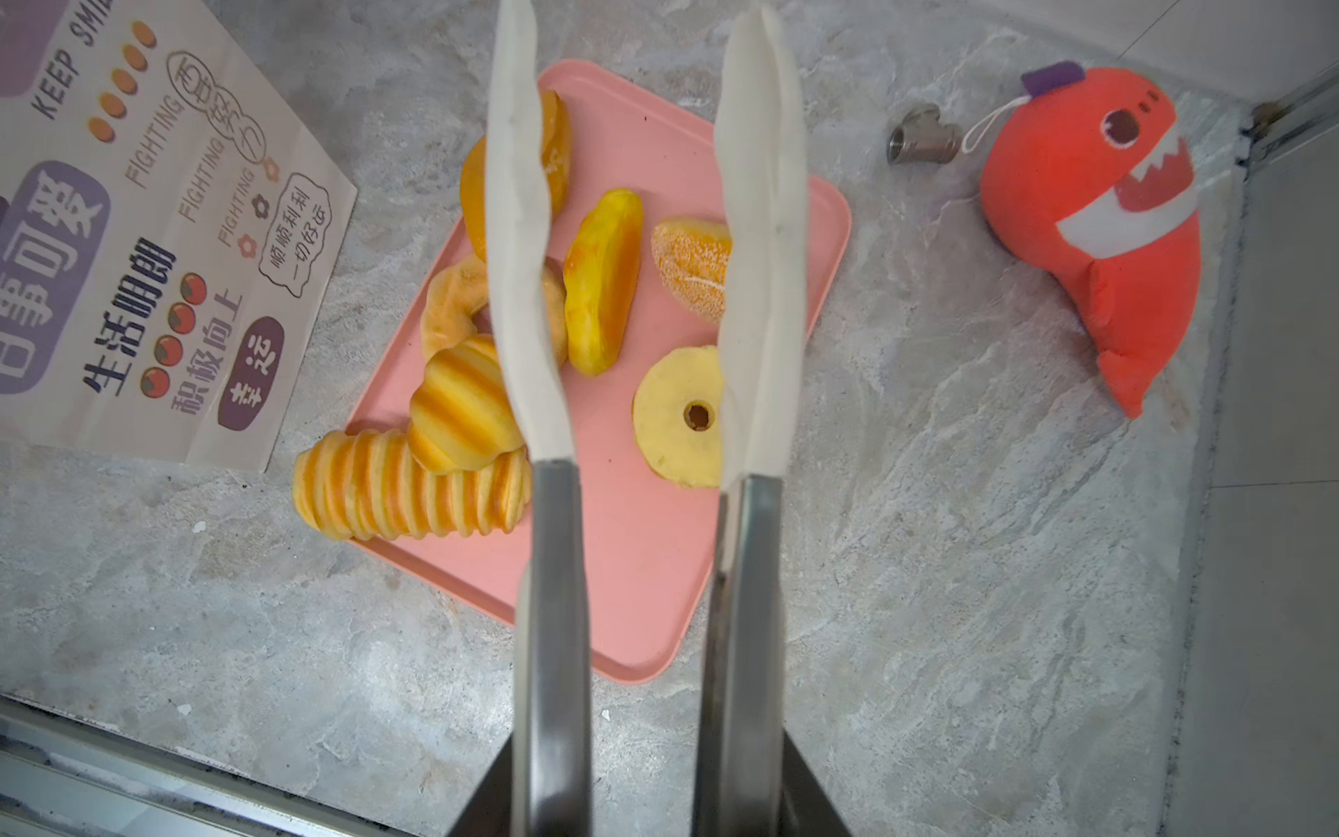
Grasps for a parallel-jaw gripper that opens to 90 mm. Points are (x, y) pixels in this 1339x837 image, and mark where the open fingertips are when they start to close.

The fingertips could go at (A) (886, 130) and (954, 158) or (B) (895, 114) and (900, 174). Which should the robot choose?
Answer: B

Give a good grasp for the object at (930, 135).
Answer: [[913, 186], [917, 105]]

